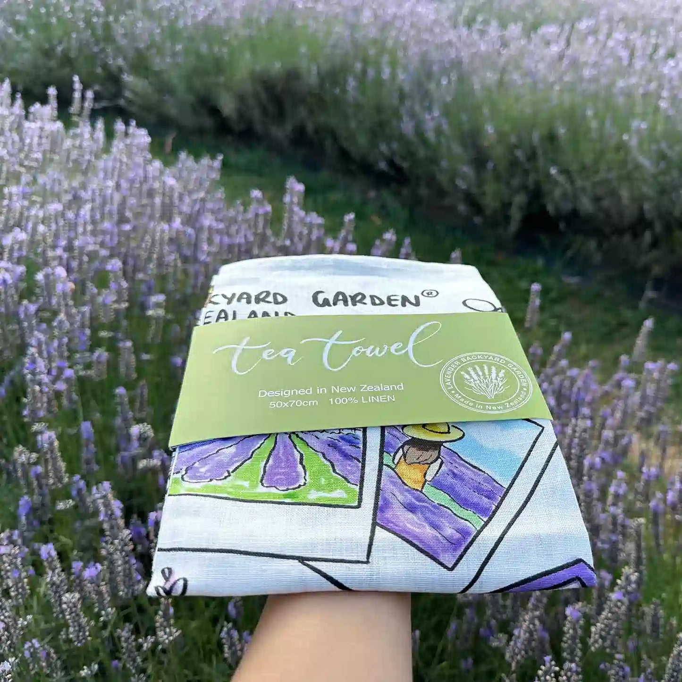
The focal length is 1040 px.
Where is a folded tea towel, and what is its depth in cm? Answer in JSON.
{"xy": [367, 470], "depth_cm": 46.3}
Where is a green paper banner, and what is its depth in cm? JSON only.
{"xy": [352, 375], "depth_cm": 49.2}
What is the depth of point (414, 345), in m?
0.510
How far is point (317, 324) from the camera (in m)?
0.522
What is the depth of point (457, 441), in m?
0.474
